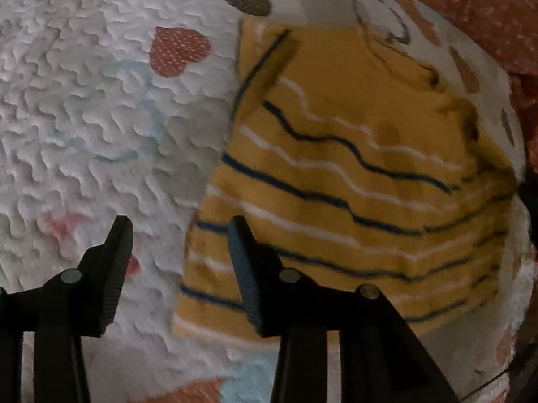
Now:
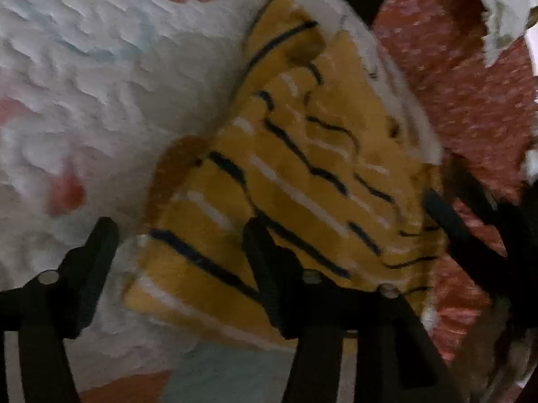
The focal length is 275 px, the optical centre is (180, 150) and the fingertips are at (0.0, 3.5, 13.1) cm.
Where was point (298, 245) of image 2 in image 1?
[319, 267]
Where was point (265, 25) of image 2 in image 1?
[247, 58]
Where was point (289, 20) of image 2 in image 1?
[264, 43]
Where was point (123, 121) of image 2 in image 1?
[155, 204]
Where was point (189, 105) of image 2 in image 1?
[205, 174]
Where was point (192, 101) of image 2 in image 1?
[208, 169]
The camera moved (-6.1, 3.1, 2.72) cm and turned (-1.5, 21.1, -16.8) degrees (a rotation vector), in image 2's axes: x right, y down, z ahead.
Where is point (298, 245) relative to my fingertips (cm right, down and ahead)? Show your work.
Same point in image 1: (319, 267)
Lens distortion: noticeable, but triangulation still works here
With the camera's turn undone = (319, 267) rotated by (1.5, -21.1, 16.8) degrees = (174, 267)
Parallax in x = 174 − 298 = -124 px
Pixels from centre = 174 − 180 = -6 px
Depth = (focal length × move right − pixels from centre × move ahead) ÷ parallax = (275 × (-6.1) − (-6) × 2.72) ÷ (-124) = (-1677.5 − (-16.32)) ÷ (-124) = -1661.18 ÷ (-124) = 13.4 cm
Right of the camera ≈ 6.4 cm
Down from the camera ≈ 5.2 cm
Offset = (right, down, depth) − fingertips = (6.4, 5.2, 13.4) − (0.0, 3.5, 13.1) = (6.4, 1.7, 0.3) cm
Between the fingers? no
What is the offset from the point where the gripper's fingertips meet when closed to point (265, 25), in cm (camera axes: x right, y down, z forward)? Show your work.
Same point in image 1: (247, 58)
Lens distortion: noticeable, but triangulation still works here
With the camera's turn undone = (247, 58) rotated by (1.5, -21.1, 16.8) degrees = (170, 62)
Parallax in x = 170 − 265 = -95 px
Pixels from centre = 170 − 180 = -10 px
Depth = (focal length × move right − pixels from centre × move ahead) ÷ parallax = (275 × (-6.1) − (-10) × 2.72) ÷ (-95) = (-1677.5 − (-27.2)) ÷ (-95) = -1650.3 ÷ (-95) = 17.4 cm
Right of the camera ≈ 6.0 cm
Down from the camera ≈ -8.9 cm
Offset = (right, down, depth) − fingertips = (6.0, -8.9, 17.4) − (0.0, 3.5, 13.1) = (6.0, -12.4, 4.3) cm
Between the fingers? no
